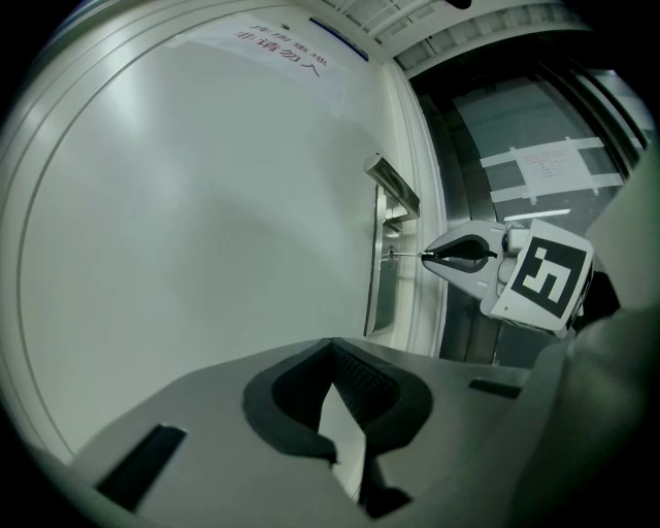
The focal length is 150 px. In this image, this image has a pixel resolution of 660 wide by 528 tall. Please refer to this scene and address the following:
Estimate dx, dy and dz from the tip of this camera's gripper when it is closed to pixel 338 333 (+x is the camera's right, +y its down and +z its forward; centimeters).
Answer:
(0.4, 4.0, 8.5)

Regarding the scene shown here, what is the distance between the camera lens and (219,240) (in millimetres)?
119

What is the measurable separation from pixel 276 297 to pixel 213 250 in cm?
7.3

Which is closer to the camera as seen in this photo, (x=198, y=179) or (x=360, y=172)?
(x=198, y=179)

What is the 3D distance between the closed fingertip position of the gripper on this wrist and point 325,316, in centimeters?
7.5

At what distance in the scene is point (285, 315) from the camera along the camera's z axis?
6.02 inches

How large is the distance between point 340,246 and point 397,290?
0.153 m

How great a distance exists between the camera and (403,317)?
264 mm

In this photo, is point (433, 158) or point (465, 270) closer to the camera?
point (465, 270)

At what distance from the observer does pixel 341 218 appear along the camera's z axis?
203mm

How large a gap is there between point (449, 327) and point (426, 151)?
21.16 inches

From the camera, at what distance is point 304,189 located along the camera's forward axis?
171 millimetres

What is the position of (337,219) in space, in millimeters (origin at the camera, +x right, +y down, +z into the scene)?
(11, -57, 199)

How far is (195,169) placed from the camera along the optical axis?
0.337ft

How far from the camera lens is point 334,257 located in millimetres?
194

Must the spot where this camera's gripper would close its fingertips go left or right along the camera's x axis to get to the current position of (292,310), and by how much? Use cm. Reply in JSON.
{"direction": "left", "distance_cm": 4.7}

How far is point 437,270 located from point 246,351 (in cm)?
24.3

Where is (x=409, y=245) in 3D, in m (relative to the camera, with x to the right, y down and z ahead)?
(0.154, -0.032, 0.279)

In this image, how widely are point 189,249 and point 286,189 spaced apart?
0.111 meters

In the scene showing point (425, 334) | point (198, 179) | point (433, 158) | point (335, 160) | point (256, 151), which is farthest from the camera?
point (433, 158)

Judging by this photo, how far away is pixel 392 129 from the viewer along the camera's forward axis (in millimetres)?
325

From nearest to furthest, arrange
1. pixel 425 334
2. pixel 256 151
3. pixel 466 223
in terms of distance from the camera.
1. pixel 256 151
2. pixel 466 223
3. pixel 425 334

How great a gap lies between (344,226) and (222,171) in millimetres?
155

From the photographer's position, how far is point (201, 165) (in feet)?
0.346

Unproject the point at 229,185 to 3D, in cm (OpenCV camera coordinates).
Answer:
(-9.3, -7.3, 12.3)

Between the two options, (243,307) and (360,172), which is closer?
(243,307)

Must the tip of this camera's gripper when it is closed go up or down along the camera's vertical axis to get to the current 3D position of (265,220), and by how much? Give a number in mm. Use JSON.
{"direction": "up", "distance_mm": 95}
